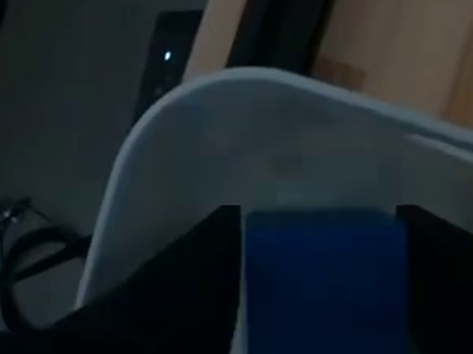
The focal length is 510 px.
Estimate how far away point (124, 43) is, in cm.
104.6
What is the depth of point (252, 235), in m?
0.085
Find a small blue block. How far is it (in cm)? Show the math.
Pixel: (328, 331)
Edges: (246, 303), (405, 298)
Size in the image = √((405 - 246)² + (303 - 298)²) = 159 px
True size ≈ 2.7 cm
Distance = focal length · true size / size in the image = 510 · 2.7 / 159 = 8.7 cm
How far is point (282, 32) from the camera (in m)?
0.148
